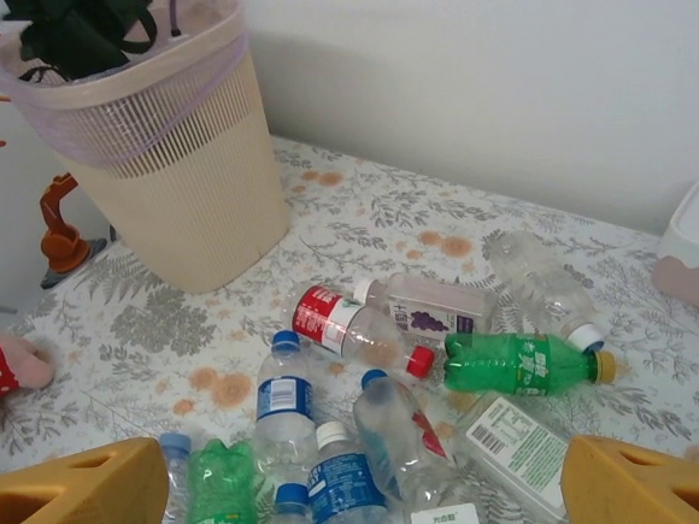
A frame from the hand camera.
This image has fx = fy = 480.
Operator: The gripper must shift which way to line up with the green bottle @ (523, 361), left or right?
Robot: The answer is right.
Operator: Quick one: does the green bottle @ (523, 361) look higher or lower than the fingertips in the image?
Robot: In the image, the green bottle @ (523, 361) appears higher than the fingertips.
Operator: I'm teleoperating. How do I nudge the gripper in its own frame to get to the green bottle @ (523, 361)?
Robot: Shift 151 millimeters to the right, 186 millimeters down and 298 millimeters forward.
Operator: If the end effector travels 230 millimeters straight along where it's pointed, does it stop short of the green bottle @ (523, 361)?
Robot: yep
